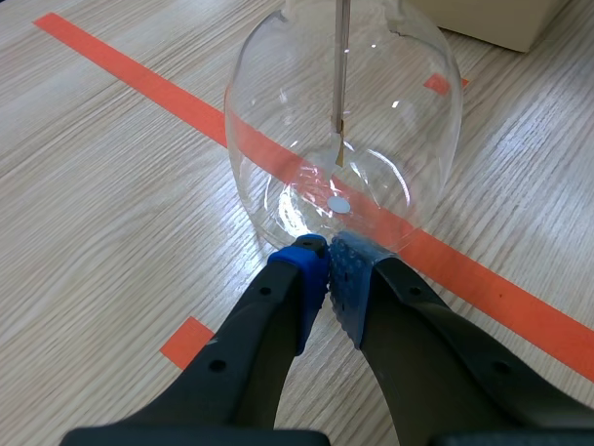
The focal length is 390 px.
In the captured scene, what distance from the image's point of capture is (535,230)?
0.593 feet

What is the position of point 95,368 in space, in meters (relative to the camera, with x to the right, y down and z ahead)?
(-0.088, 0.064, 0.164)

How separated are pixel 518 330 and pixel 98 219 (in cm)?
21.3

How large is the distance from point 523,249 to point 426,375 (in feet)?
0.416

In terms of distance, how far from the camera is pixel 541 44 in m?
0.255

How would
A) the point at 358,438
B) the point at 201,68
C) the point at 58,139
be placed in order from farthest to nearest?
the point at 201,68
the point at 58,139
the point at 358,438

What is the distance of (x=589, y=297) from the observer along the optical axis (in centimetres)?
16.1

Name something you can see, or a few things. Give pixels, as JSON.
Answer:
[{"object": "thin rod", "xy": [340, 71]}]

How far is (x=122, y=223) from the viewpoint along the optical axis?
20.7 cm

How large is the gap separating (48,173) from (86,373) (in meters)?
0.132

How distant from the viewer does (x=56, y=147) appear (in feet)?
0.802

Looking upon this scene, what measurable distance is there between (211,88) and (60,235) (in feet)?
0.436

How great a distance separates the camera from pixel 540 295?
163 mm

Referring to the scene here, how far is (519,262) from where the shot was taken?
0.567 feet

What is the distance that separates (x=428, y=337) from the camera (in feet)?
0.251

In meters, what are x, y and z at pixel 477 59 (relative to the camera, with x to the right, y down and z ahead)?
(0.119, -0.108, 0.253)

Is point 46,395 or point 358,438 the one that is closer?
point 358,438

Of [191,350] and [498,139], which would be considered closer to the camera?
[191,350]
